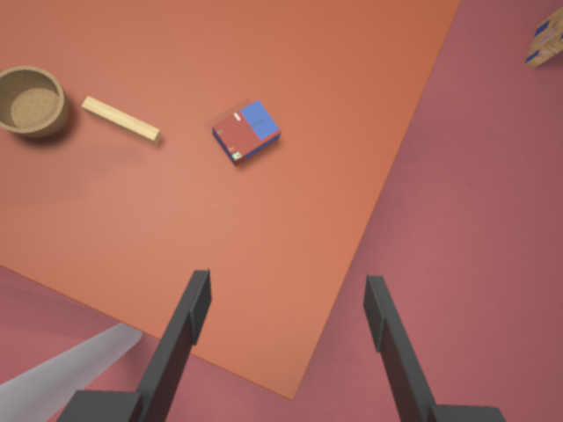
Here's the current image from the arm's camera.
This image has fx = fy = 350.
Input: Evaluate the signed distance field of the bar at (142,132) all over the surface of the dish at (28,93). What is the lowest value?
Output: 0.014 m.
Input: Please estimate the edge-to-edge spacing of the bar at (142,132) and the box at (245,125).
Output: 0.063 m.
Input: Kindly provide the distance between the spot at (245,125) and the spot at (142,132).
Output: 0.125 m.
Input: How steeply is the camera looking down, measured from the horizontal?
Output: 76 degrees.
